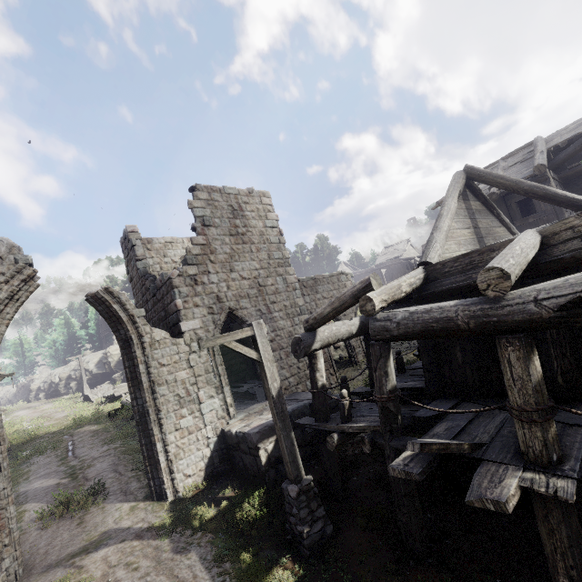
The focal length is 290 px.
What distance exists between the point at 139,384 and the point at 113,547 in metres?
3.96

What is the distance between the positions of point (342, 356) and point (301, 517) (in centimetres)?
1302

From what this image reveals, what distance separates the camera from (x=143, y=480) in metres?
10.3

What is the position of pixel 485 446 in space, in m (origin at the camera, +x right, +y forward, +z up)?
(2.95, 4.43, -2.36)

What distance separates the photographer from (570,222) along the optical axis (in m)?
4.91

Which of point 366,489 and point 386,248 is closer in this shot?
point 366,489

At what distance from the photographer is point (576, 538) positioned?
11.7 ft

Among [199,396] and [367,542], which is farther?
[199,396]

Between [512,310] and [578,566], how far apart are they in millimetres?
3175

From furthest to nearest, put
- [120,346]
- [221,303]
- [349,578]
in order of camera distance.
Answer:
[221,303] → [120,346] → [349,578]

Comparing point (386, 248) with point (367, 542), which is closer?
point (367, 542)

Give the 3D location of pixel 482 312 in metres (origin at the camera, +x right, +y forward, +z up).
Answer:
(2.67, 4.05, -0.30)

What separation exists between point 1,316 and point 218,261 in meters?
6.72

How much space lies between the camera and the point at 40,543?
26.1 ft

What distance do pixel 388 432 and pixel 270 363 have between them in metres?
2.77

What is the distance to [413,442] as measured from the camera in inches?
166

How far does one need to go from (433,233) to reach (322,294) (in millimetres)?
9267

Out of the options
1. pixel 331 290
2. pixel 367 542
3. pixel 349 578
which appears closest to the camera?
pixel 349 578

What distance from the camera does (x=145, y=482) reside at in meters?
10.1

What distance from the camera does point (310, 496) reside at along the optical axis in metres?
6.20

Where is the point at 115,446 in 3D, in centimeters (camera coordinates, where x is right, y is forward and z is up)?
(-860, 1422, -758)

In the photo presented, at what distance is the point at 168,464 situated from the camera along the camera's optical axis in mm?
8914

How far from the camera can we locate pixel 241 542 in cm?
646
